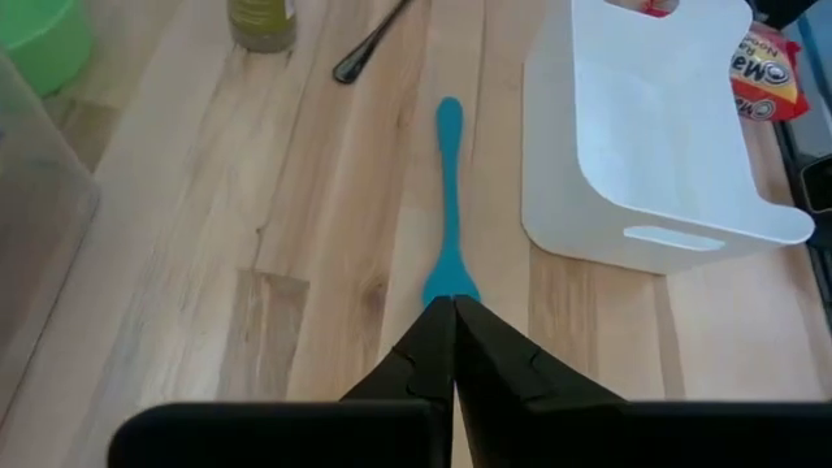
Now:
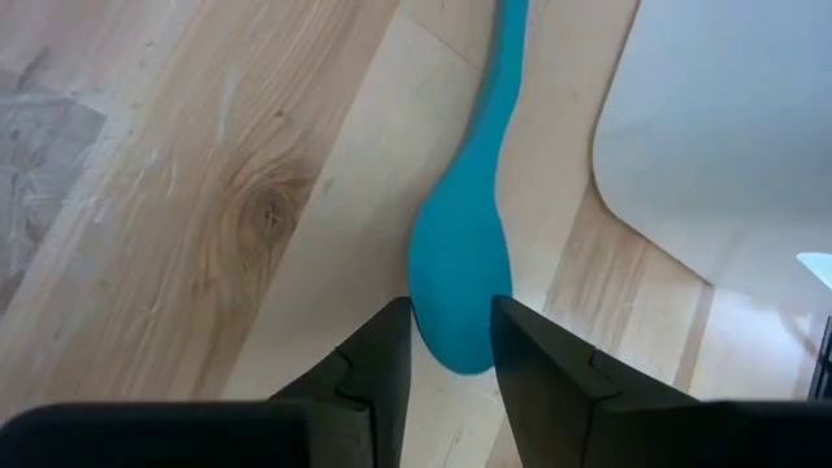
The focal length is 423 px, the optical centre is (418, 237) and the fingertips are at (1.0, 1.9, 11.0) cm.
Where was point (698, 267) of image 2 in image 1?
[639, 266]
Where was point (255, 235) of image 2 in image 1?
[369, 310]
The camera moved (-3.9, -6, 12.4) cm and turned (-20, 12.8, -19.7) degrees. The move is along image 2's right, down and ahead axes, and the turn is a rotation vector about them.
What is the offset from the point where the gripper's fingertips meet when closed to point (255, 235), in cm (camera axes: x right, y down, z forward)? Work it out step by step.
Same point in image 1: (369, 310)
Lens distortion: small
Without the rotation = (369, 310) rotated by (20, -12.8, 19.7) degrees = (272, 123)
Shift in y = 123 − 235 = -112 px
Pixels from centre = 123 − 237 = -114 px
Depth = (focal length × move down − pixels from centre × move ahead) / shift = (423 × (-6) − (-114) × 12.4) / (-112) = (-2538 − (-1413.6)) / (-112) = -1124.4 / (-112) = 10.0 cm
Right of the camera = (x − centre x) × depth / focal length = (255 − 418) × 10.0 / 423 = -3.9 cm
Down from the camera = (y − centre y) × depth / focal length = (235 − 237) × 10.0 / 423 = 0.0 cm
From the fingertips = (right, down, depth) − fingertips = (-3.9, 0.0, 10.0) − (1.0, 1.9, 11.0) = (-4.9, -1.9, -1.0) cm
Would closing now pinch that exact spot? no
